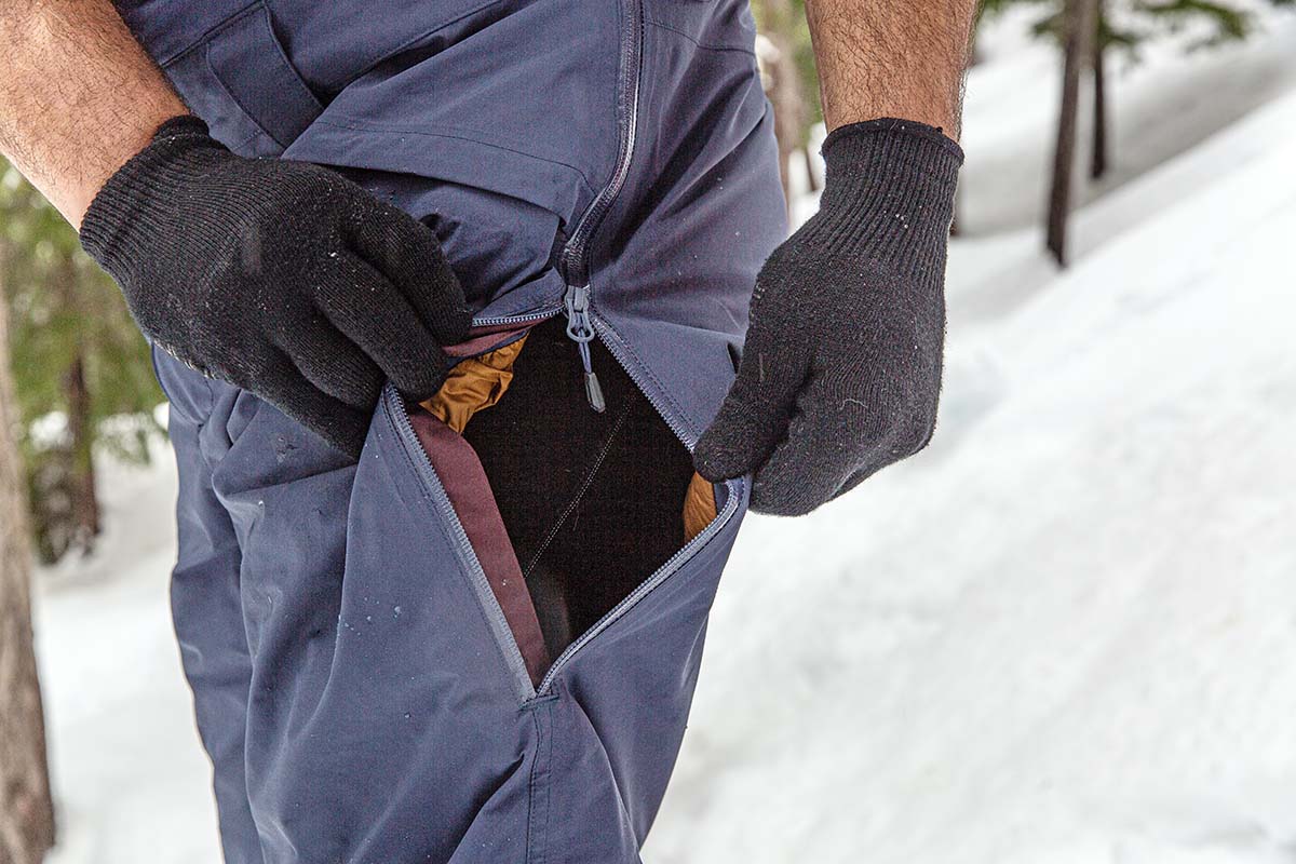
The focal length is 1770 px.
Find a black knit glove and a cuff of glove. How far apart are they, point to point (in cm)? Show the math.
Black knit glove: at (845, 325), depth ~ 77.5 cm
Cuff of glove: at (134, 189), depth ~ 79.9 cm
Gap across the image ~ 32.5 cm
Depth gap = 79.9 - 77.5 = 2.4 cm
Straight-line distance = sqrt(gap across the image**2 + depth gap**2) = sqrt(32.5**2 + 2.4**2) = 32.6 cm
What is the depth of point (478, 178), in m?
0.811
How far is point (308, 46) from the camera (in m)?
0.842
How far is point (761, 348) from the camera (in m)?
0.783
